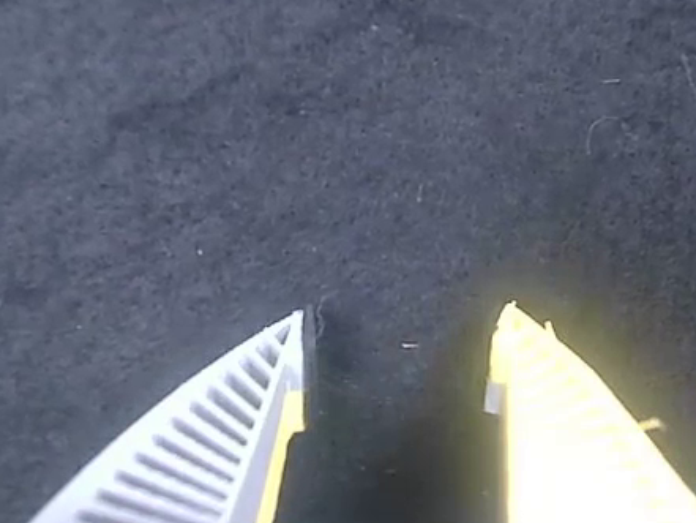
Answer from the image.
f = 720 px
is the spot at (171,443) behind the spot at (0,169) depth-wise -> no
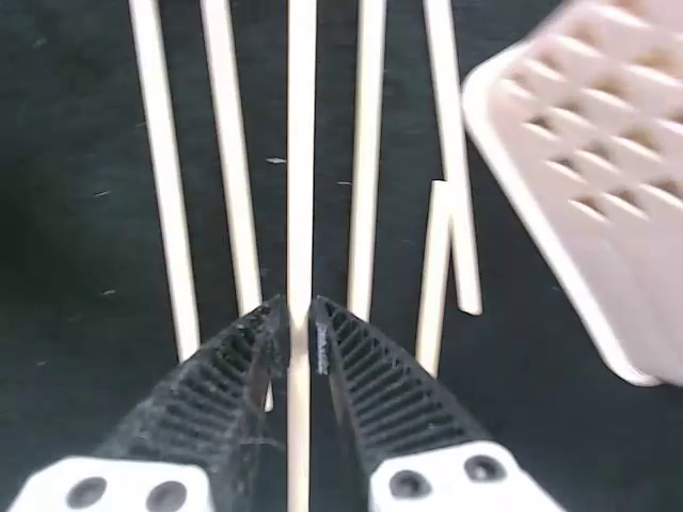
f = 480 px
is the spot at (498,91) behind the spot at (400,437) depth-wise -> yes
